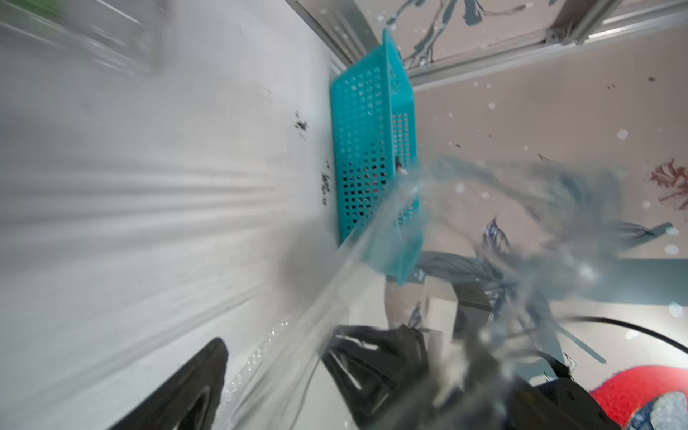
Euclidean distance, fingertips → the turquoise basket at (373, 106)? Tell me briefly.
Straight-line range from the fingertips to the turquoise basket at (373, 106): 316 millimeters.

